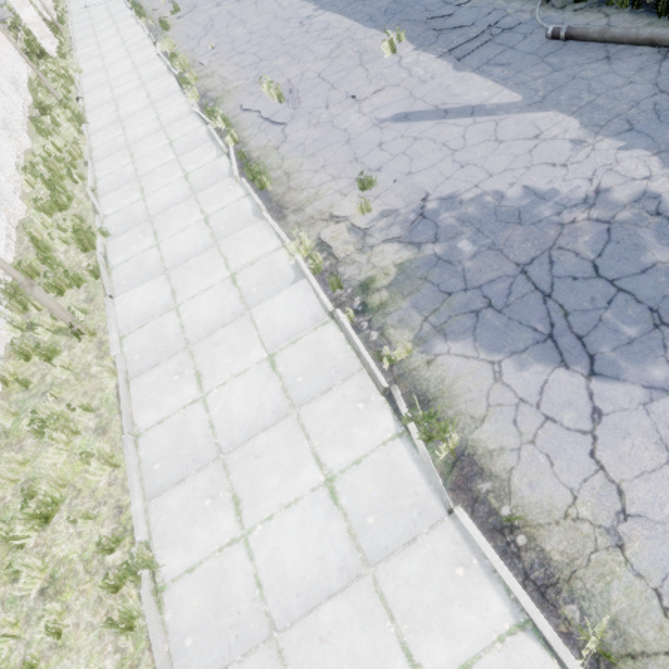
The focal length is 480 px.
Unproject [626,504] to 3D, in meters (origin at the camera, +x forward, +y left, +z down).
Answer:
(4.15, -2.59, 1.49)

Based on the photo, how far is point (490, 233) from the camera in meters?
6.55

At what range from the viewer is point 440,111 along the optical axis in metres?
8.85

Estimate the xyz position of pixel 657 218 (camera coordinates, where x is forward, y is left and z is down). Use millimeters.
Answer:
(5747, -4175, -1506)

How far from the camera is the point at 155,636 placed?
4.80m

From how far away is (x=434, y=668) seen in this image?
4.01m

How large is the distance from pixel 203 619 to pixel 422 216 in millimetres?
5742

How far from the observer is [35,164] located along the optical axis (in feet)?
43.7

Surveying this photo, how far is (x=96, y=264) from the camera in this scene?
372 inches

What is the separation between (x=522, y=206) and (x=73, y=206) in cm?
997

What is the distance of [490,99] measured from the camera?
8.55 m

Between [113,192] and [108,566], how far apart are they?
27.5ft

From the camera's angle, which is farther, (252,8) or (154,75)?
(252,8)

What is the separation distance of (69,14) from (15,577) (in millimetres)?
31066

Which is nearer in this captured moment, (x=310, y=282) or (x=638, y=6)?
(x=310, y=282)

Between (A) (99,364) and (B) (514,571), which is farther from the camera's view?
(A) (99,364)

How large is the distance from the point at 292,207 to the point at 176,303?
2.58 metres

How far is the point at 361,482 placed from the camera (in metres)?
5.12

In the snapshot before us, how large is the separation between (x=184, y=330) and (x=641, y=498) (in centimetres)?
619

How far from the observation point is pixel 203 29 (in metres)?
17.1

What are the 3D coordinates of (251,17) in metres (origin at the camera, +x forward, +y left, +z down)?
(16.25, 2.90, -11.22)

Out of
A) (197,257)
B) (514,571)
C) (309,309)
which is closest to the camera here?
(514,571)

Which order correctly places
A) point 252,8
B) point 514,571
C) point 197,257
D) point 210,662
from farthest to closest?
point 252,8
point 197,257
point 210,662
point 514,571
